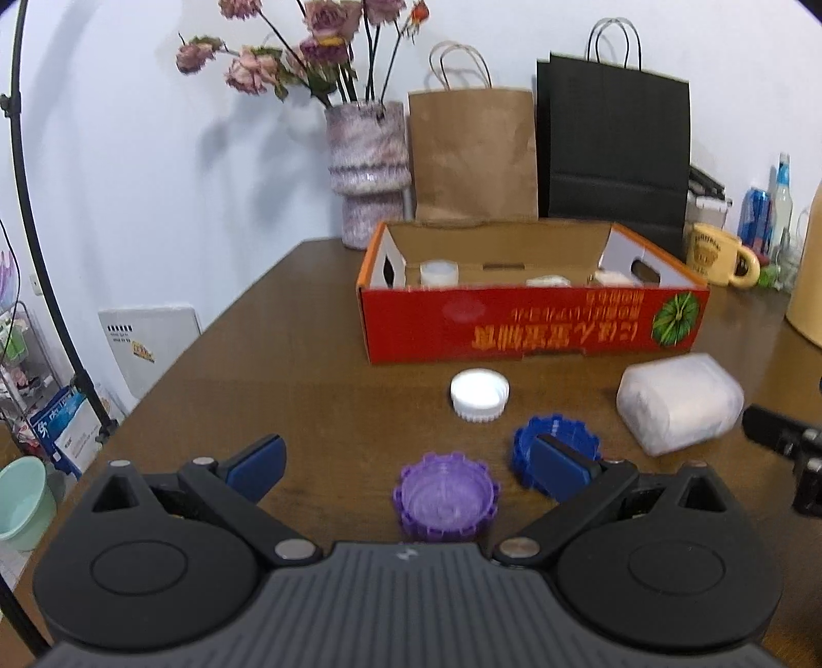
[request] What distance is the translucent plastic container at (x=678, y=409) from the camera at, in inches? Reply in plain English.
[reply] The estimated depth of the translucent plastic container at (x=678, y=409) from the camera is 7.7 in.
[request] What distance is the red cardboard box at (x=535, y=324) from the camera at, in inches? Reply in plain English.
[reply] The estimated depth of the red cardboard box at (x=535, y=324) from the camera is 11.6 in.
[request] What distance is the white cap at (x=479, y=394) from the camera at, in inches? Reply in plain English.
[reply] The estimated depth of the white cap at (x=479, y=394) from the camera is 10.0 in.
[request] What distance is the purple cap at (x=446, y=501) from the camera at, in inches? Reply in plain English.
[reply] The estimated depth of the purple cap at (x=446, y=501) from the camera is 7.2 in.
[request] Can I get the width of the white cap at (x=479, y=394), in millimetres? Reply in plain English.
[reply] Measured across, the white cap at (x=479, y=394) comes to 40 mm.
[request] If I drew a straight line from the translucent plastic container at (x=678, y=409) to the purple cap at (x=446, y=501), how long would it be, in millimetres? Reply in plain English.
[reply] The estimated distance from the purple cap at (x=446, y=501) to the translucent plastic container at (x=678, y=409) is 155 mm.
